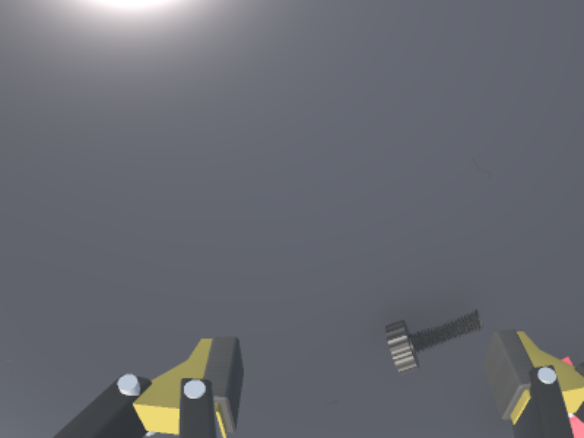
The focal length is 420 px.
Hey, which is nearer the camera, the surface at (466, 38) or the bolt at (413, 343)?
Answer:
surface at (466, 38)
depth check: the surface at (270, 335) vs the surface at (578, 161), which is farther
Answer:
surface at (270, 335)
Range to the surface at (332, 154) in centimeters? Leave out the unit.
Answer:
11.7
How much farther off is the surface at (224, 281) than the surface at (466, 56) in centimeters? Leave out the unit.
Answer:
4.1
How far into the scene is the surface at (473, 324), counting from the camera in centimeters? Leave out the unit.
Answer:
13.0
